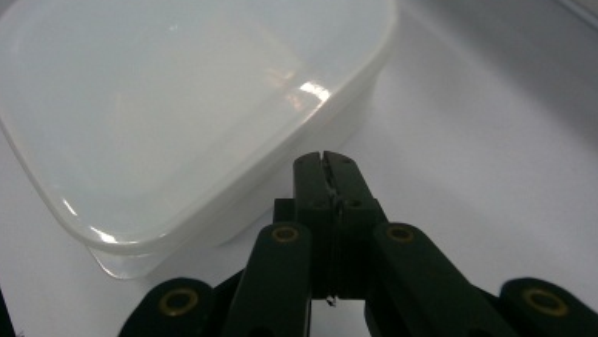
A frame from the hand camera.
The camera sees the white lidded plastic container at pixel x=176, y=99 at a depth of 103 mm.
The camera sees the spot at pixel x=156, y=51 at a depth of 109 mm.
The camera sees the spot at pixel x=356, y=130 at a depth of 158 mm.
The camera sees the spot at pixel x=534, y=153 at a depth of 147 mm.
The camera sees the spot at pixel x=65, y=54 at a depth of 113 mm.
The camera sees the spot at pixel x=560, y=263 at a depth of 134 mm.
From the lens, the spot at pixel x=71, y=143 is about 102 mm away.
